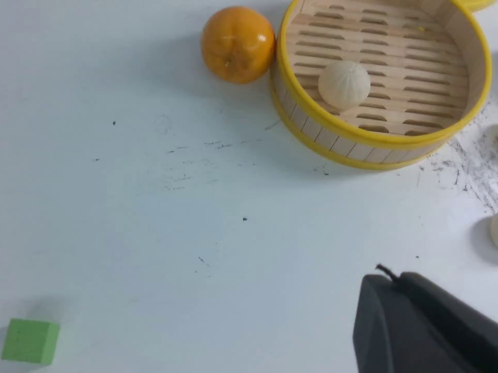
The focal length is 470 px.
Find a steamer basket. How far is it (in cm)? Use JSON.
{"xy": [412, 39], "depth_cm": 53.7}
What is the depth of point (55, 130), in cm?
51.2
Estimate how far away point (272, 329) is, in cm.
44.3
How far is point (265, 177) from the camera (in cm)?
50.0
